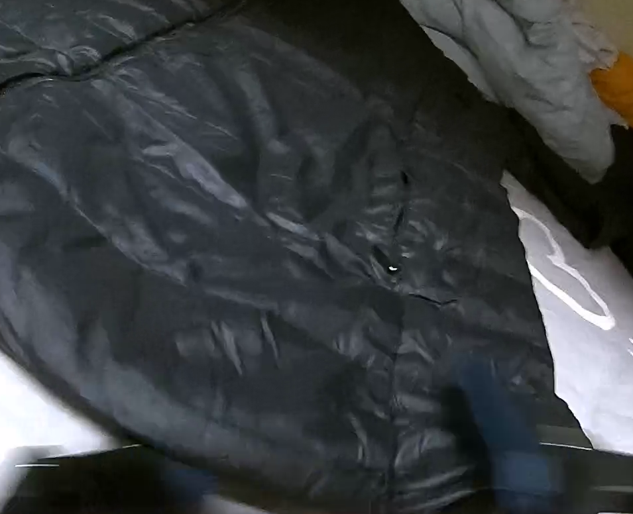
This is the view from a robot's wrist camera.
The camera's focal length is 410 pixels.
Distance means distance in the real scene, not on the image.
- How far are the point at (x=122, y=195) and the point at (x=348, y=14) from each other? Roughly is fine. Don't use digits.
- Eighteen inches
- Check: the point at (x=409, y=442) nearer than 2 inches to camera? (yes/no)
- No
- Estimate how far from the lens the point at (x=109, y=124) is. Roughly is fine. Don't use digits.
- Six inches
- Depth to the point at (x=349, y=389), please. Roughly is fine. Don't use digits.
- Five inches
